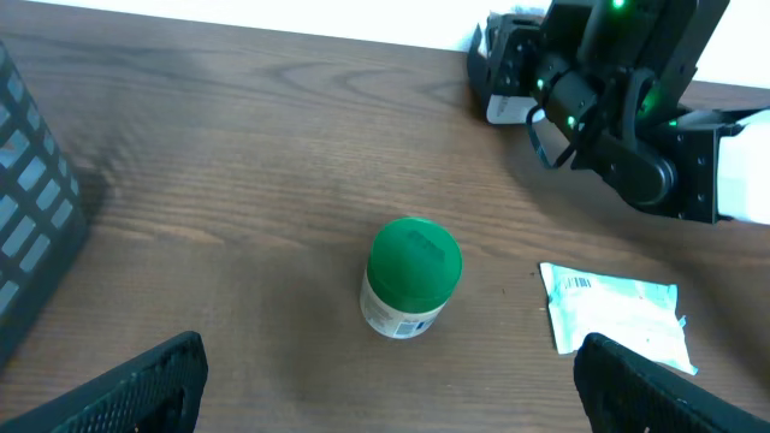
gripper approach offset of the round green lid @ (x=415, y=259) - 15.9 centimeters
the round green lid @ (x=415, y=259) left/right of gripper - Right
